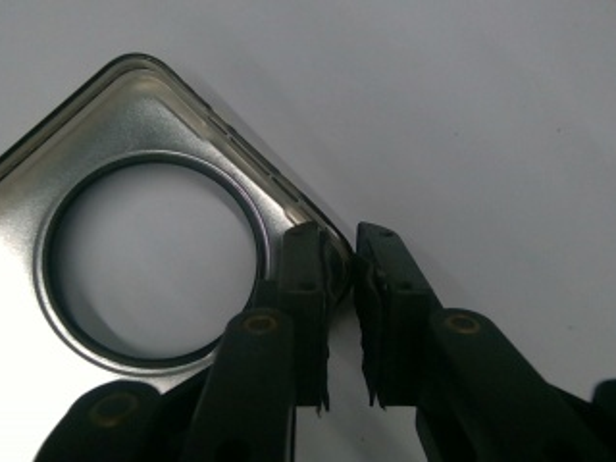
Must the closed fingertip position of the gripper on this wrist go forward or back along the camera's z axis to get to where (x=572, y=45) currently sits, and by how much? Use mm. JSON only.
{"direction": "forward", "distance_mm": 23}

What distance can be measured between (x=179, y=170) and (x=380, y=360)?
6.1 centimetres

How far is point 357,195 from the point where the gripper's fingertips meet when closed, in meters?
0.020

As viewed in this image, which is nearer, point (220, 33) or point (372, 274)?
point (372, 274)

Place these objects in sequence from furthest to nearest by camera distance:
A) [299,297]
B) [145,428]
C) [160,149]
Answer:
[160,149] → [299,297] → [145,428]

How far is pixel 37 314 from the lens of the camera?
86mm

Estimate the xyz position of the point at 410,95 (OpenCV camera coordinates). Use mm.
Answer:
(31, -41, 127)

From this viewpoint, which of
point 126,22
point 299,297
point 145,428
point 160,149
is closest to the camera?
point 145,428

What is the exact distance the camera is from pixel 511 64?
13.2cm

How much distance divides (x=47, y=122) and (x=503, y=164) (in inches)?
4.86

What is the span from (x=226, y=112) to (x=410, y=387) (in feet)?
0.289

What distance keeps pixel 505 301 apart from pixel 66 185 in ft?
0.384

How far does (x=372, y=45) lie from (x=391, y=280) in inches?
3.36

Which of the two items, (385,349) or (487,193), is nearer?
(385,349)

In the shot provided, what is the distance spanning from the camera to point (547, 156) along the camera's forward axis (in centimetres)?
12.8

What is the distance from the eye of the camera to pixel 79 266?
4.13 inches

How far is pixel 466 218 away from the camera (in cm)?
12.3

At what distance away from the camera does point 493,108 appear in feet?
0.424

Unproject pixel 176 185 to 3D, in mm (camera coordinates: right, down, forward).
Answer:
(-33, -11, 104)

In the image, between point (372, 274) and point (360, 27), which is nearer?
point (372, 274)

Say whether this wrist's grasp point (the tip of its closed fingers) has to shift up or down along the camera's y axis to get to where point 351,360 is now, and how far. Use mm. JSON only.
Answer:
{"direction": "down", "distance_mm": 25}

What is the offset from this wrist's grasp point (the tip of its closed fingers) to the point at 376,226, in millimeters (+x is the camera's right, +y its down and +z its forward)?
(11, -8, 0)

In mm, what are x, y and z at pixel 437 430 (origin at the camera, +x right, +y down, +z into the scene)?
(20, 31, 65)

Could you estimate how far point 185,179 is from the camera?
0.329ft

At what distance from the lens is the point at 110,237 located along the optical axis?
10.9cm

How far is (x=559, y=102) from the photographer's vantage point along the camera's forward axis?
13.2cm

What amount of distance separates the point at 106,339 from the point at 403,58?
0.114 m
